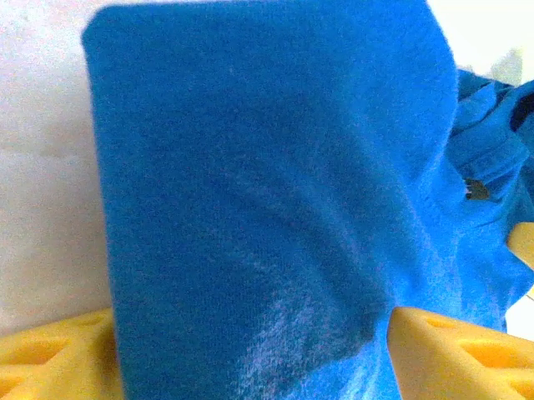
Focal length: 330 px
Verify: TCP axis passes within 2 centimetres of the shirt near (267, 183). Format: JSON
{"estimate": false}
